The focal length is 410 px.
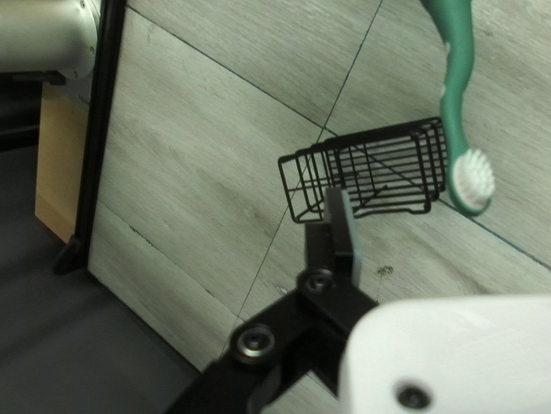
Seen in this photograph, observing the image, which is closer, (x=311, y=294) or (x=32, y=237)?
(x=311, y=294)

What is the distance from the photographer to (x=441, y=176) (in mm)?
364

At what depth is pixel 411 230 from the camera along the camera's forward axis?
41.1 centimetres

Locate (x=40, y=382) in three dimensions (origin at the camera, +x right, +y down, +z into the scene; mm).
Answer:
(-365, 273, 661)

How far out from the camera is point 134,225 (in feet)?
2.157

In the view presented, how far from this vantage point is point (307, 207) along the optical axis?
0.469 metres

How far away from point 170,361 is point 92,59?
52.8 centimetres

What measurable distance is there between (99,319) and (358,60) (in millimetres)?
654

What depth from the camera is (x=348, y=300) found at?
100mm

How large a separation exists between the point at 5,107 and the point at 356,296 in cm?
105.3

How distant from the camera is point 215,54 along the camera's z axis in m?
0.474

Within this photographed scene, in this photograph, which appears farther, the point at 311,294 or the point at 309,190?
the point at 309,190

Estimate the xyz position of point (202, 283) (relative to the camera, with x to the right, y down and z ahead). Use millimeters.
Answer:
(-107, 112, 613)

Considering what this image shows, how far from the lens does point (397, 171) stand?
400mm

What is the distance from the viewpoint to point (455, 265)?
0.398 m

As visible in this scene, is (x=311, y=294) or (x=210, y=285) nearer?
(x=311, y=294)

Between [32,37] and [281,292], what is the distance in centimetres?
43.1
